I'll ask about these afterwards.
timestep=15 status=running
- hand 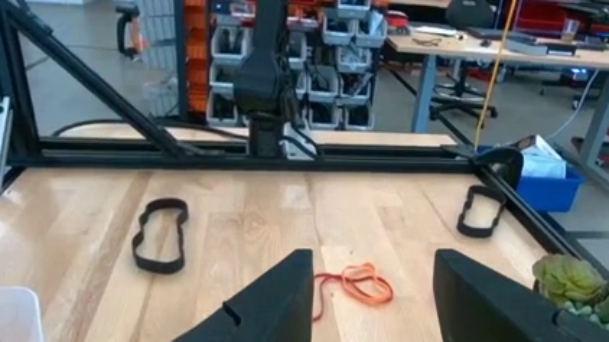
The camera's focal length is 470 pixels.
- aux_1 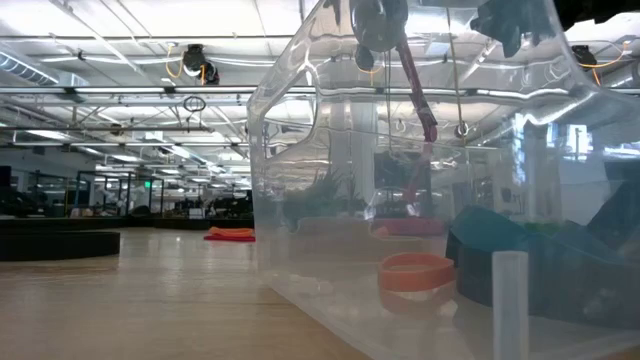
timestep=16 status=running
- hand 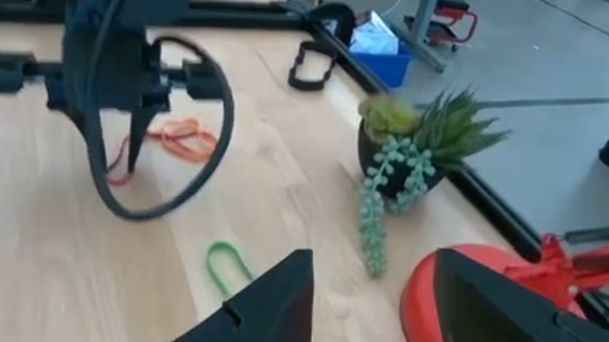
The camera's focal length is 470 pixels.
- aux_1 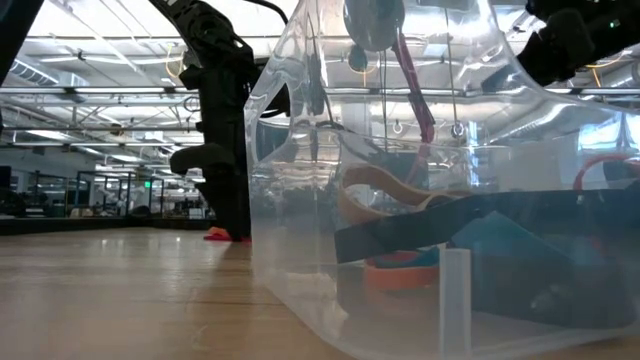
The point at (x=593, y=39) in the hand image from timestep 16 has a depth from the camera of 4.09 m.
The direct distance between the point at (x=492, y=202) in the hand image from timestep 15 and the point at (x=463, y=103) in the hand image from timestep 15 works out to 2.85 m.
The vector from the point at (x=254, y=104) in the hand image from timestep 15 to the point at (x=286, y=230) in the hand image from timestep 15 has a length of 0.22 m.
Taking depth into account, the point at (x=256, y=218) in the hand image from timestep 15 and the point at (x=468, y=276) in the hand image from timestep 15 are 0.55 m apart.
